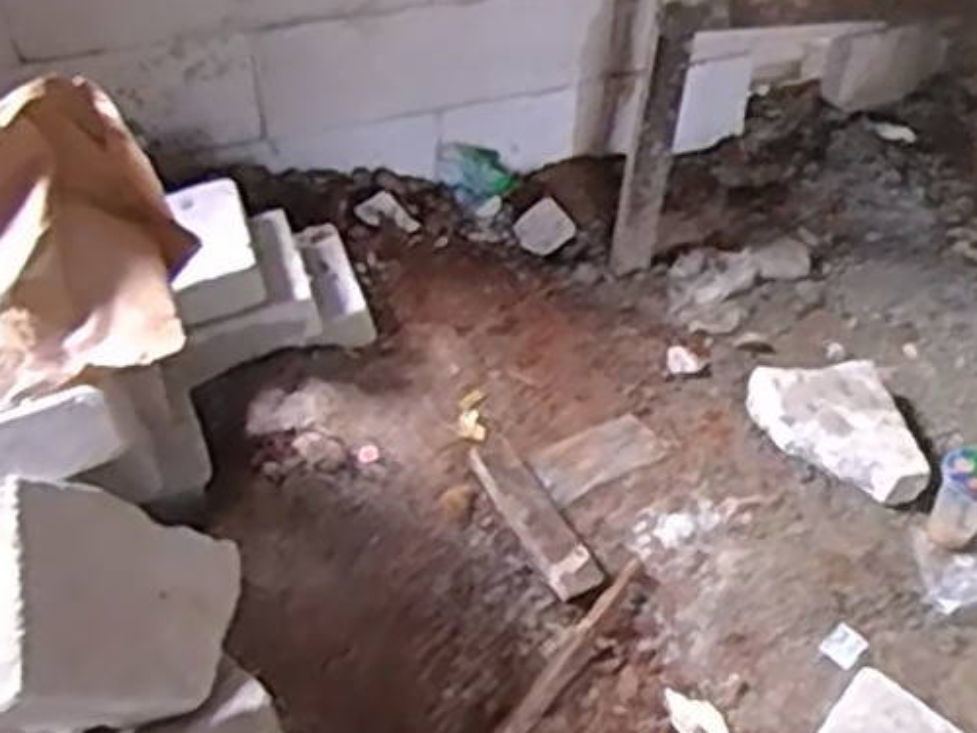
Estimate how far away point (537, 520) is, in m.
1.64
